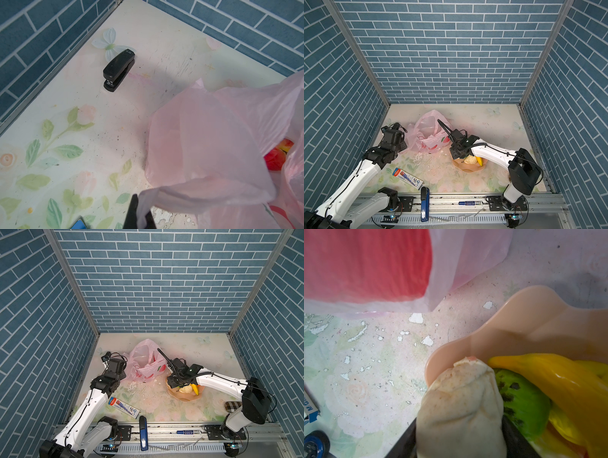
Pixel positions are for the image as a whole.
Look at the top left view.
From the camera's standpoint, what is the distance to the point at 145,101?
31.9 centimetres

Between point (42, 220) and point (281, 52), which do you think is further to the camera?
point (281, 52)

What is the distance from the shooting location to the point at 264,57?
18.94 inches

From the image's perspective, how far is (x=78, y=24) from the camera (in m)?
0.371

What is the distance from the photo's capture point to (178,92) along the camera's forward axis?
35.2 centimetres

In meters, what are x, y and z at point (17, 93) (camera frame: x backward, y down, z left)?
(-0.277, -0.048, 0.322)

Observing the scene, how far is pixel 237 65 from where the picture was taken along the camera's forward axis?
1.448ft

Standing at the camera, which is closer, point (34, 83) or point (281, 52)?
point (34, 83)

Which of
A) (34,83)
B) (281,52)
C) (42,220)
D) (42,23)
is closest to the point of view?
(42,220)

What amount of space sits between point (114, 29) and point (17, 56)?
0.811 feet

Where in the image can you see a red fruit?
[276,156]

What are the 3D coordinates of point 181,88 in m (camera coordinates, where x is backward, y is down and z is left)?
(-0.359, -0.063, -0.076)

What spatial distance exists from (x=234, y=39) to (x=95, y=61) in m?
0.455

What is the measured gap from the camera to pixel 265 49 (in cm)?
46.7

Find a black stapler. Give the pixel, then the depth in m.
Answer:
[117,69], 0.282 m

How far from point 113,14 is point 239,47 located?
1.407ft

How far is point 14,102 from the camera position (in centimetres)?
27.7

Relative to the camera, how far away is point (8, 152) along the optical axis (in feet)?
0.690

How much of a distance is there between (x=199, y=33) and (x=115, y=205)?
51.7 cm
